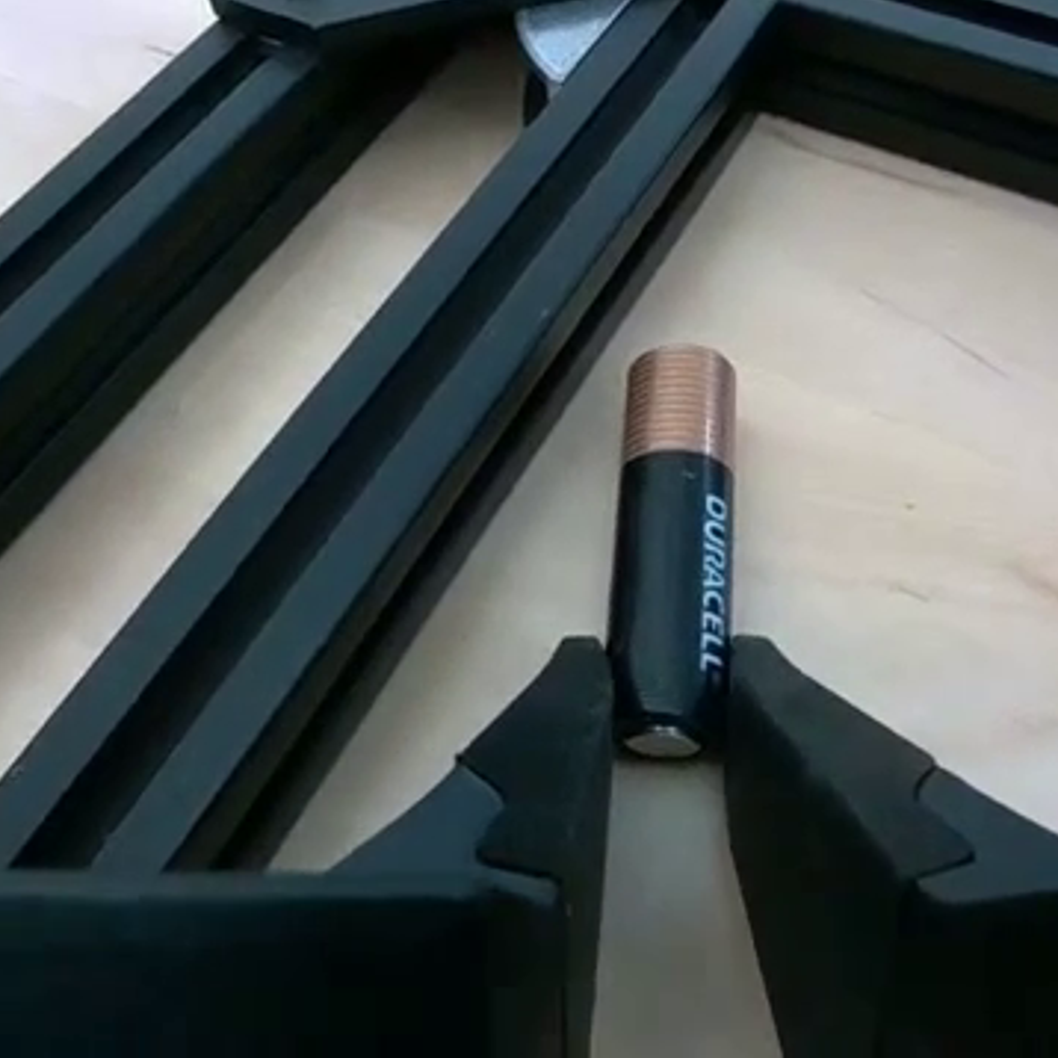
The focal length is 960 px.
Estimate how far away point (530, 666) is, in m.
0.105
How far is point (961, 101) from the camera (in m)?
0.130
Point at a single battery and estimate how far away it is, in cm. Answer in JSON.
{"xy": [675, 551], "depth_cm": 9.9}
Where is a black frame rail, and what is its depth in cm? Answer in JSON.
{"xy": [359, 500], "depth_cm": 9.7}
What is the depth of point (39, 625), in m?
0.112
